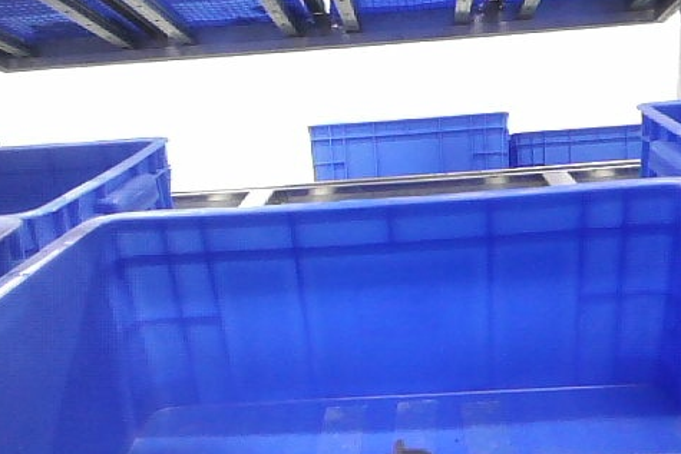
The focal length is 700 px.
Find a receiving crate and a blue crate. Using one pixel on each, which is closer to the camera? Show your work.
Receiving crate: at (129, 174), depth ≈ 69.1 cm
Blue crate: at (448, 143), depth ≈ 151.3 cm
Compare the depths: 69.1 < 151.3
Closer: receiving crate
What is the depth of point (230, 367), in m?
0.55
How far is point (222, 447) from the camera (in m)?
0.51
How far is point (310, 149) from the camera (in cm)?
155.4
